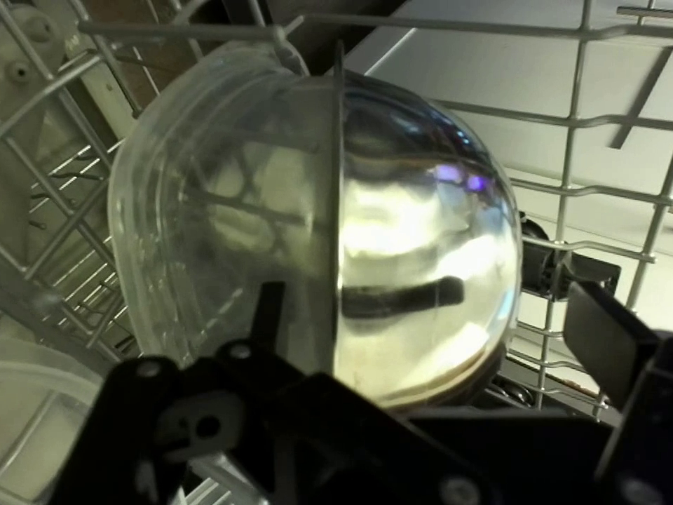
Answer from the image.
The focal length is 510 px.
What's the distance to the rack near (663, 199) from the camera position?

The rack near (663, 199) sits about 24.4 centimetres away.

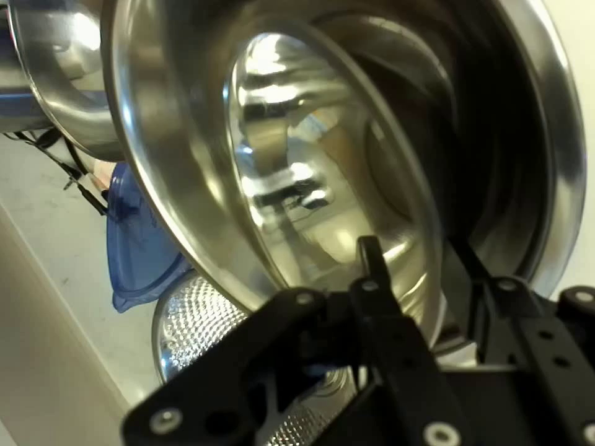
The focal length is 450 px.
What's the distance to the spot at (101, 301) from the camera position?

The spot at (101, 301) sits about 50.0 centimetres away.

